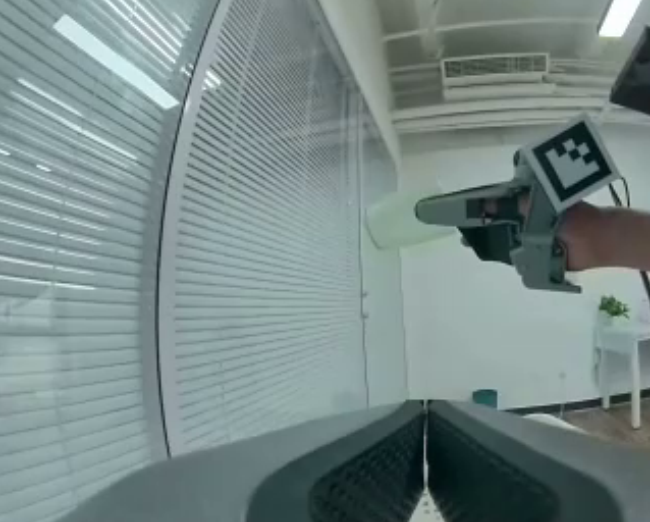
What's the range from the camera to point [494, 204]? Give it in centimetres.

around 24 cm

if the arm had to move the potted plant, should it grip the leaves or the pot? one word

Pot

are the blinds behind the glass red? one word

No

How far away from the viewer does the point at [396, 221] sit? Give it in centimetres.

around 35 cm

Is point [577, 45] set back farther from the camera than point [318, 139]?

yep

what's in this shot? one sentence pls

A hand in a grey gripper device with a black-and-white marker holds a pale green object up near a glass partition with white blinds, with a white wall and a potted plant on a white table in the background.

